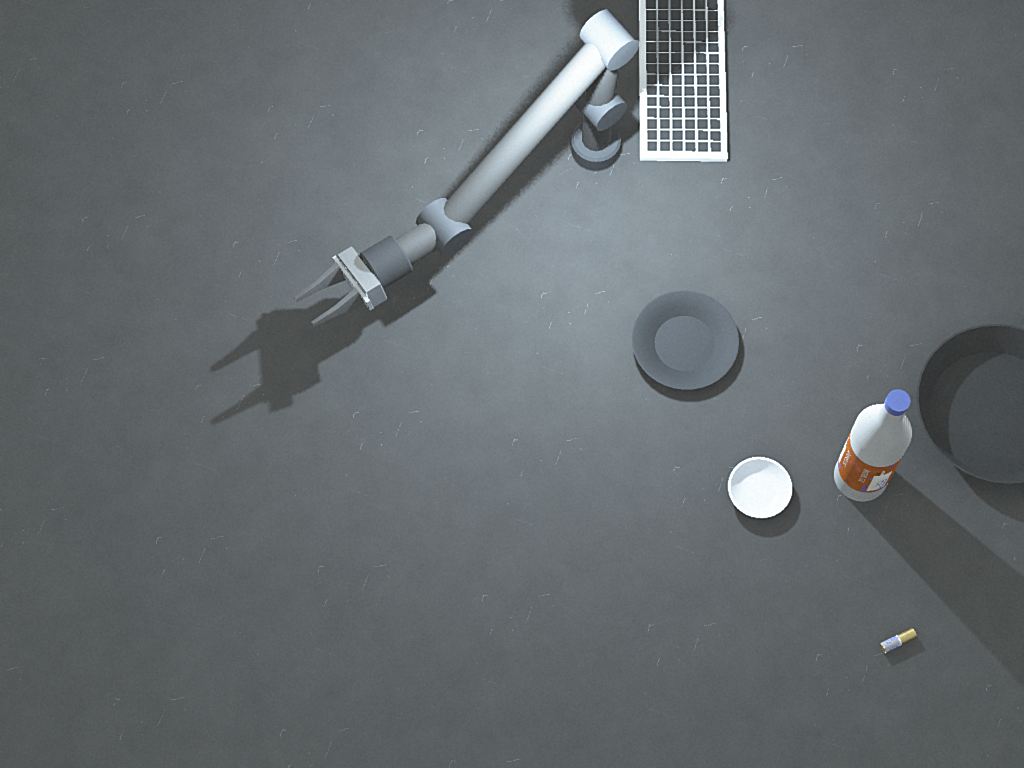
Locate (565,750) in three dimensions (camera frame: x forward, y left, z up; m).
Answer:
(2.606, -0.072, -0.491)

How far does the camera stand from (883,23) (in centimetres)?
300.7

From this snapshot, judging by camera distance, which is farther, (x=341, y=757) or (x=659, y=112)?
(x=659, y=112)

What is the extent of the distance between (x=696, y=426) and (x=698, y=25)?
0.650 m

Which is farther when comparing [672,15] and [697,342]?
[672,15]

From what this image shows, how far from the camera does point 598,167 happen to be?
290.8cm

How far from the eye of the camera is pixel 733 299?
2842 mm

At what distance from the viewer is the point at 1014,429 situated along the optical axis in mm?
2761

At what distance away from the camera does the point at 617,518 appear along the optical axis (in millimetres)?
2723

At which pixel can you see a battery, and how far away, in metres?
(898, 640), 2.642 metres

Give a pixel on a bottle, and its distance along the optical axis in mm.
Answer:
[874,448], 2547 mm

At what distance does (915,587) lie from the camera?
2683 mm

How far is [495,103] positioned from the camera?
116.66 inches

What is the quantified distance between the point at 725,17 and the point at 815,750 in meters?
1.138

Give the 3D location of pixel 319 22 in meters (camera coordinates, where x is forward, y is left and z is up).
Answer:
(3.018, 0.299, 0.561)

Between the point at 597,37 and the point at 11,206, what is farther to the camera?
the point at 11,206

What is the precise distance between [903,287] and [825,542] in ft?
1.349

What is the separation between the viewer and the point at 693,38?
9.782ft

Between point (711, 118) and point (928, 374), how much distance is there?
514 mm
